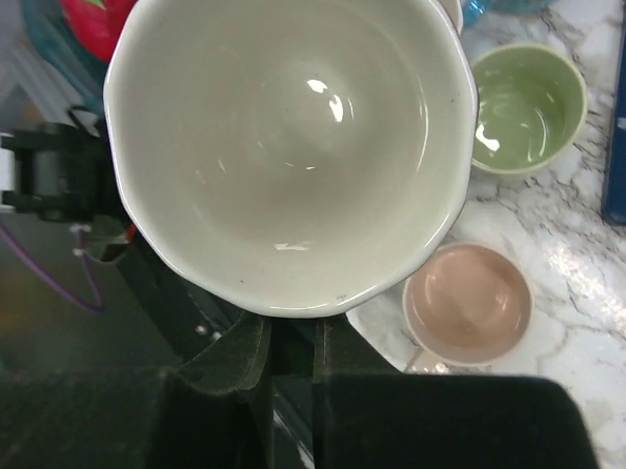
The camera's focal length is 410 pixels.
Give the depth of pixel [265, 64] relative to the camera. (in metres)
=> 0.112 metres
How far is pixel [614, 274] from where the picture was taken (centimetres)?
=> 32.7 centimetres
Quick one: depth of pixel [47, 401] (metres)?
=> 0.033 metres
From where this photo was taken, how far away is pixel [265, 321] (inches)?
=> 4.2 inches
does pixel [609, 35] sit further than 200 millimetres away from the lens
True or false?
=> true
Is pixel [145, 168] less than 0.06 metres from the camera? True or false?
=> false
